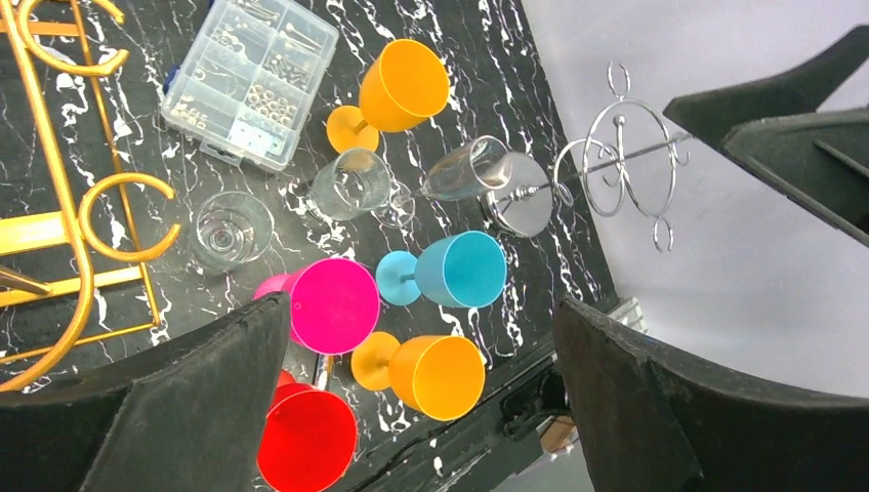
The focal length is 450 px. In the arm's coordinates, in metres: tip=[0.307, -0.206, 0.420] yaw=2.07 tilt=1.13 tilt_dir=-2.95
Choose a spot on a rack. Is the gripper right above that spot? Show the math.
Rack: at (40, 231)
Spot straight below the gripper: (222, 317)
Offset right in the image ≈ -0.113 m
Offset up in the image ≈ 0.025 m
Image right, in the arm's axes = (cos(yaw), sin(yaw)) = (cos(2.07), sin(2.07)) = (-0.479, 0.878)
Image up, in the arm's axes = (-sin(yaw), cos(yaw)) = (-0.878, -0.479)
Move = offset right × image right + offset up × image up = -0.113 × (-0.479, 0.878) + 0.025 × (-0.878, -0.479) = (0.032, -0.111) m
Goal = tip + move = (0.307, -0.206) + (0.032, -0.111) = (0.339, -0.317) m
Distance to move = √(0.032² + (-0.111)²) = 0.116 m
Lined up (within 0.02 m)? 0.116 ≥ 0.02, so no
